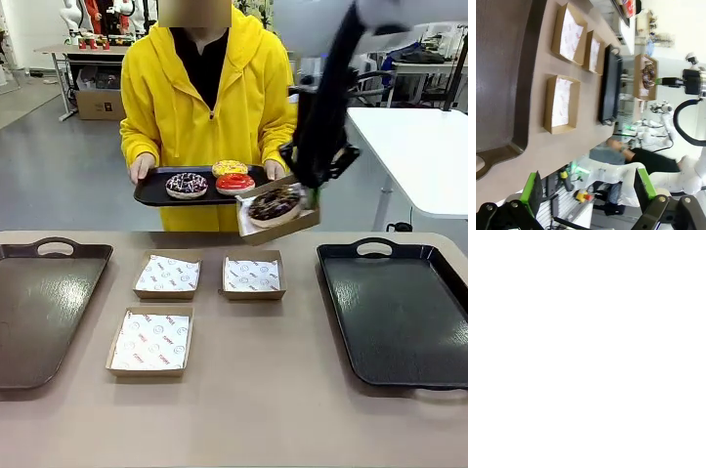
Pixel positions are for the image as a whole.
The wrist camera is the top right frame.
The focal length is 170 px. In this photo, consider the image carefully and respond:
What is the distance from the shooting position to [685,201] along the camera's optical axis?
86 mm

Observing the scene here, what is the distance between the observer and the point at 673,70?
418.6cm

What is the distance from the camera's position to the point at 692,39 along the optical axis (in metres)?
3.769

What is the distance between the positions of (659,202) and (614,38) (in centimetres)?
92.3

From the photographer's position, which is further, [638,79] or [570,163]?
[570,163]

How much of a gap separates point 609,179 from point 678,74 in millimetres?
4323

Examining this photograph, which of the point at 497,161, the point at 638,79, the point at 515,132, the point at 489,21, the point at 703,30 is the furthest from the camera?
the point at 703,30

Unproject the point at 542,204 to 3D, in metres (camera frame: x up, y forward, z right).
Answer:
(-0.405, 0.699, -0.221)

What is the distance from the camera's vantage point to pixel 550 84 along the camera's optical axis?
40.2cm

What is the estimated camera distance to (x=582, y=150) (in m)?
0.662

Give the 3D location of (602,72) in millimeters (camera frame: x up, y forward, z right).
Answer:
(187, 751, 50)

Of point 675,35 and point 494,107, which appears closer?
point 494,107

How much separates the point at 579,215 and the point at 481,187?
948 mm

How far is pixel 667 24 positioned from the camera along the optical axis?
399.4cm

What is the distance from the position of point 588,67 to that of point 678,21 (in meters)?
4.739

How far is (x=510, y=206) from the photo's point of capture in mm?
86

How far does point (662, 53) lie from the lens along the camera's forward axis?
390.0 cm

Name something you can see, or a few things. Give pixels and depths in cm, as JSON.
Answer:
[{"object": "brown tray", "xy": [478, 72], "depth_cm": 22.3}]
